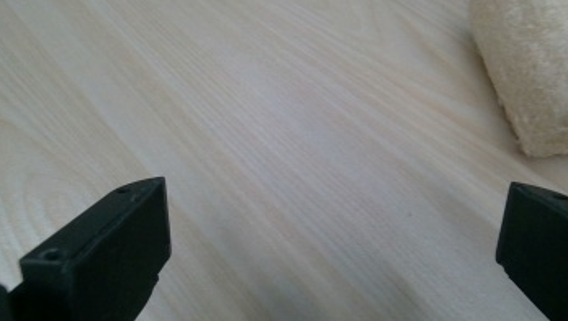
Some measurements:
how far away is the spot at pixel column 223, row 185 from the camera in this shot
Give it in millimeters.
Its depth is about 146 millimetres.
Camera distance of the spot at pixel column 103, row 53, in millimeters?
It's 181 millimetres away.
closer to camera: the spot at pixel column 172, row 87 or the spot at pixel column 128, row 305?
The spot at pixel column 128, row 305 is nearer the lens.
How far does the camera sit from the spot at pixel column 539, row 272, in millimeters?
I'd estimate 74 millimetres.
